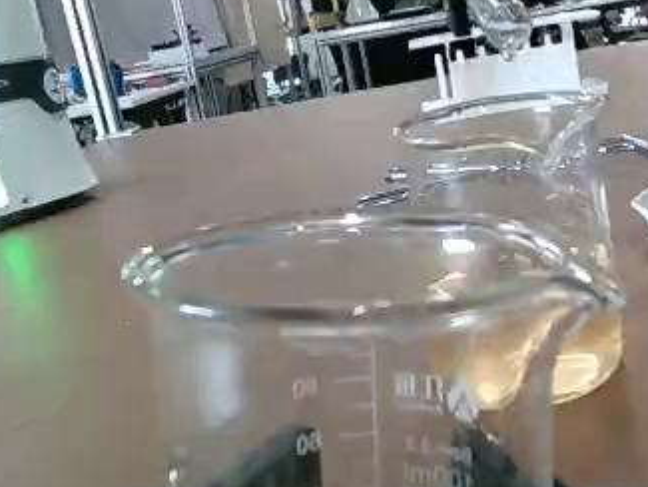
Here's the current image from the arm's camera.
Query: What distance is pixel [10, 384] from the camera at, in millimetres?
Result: 402 mm
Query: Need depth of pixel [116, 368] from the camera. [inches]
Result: 15.4 in
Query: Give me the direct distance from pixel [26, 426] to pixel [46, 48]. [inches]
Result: 21.9 in
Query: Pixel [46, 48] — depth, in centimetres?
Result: 81.1 cm
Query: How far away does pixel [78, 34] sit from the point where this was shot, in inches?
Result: 55.7 in
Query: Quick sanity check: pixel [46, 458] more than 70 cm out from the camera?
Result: no
